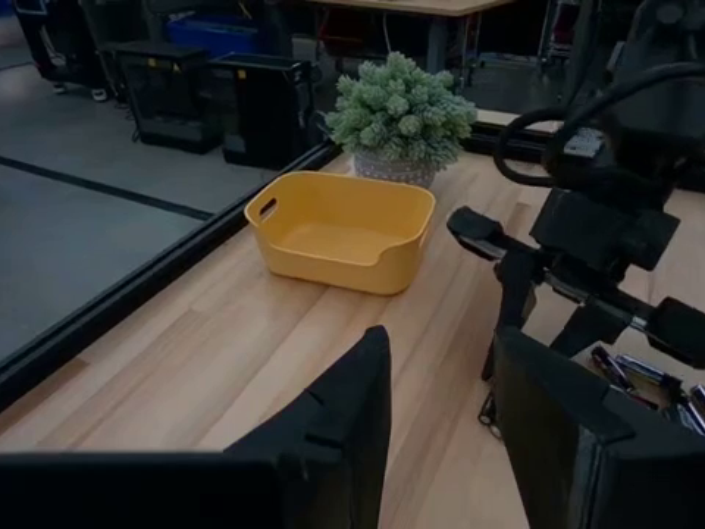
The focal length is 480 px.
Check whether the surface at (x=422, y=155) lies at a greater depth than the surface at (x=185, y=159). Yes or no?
no

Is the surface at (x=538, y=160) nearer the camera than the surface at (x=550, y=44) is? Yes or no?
yes

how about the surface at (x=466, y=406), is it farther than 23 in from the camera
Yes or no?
no

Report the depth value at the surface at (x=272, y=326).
15.0 in

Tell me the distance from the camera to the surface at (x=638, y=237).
9.3 in

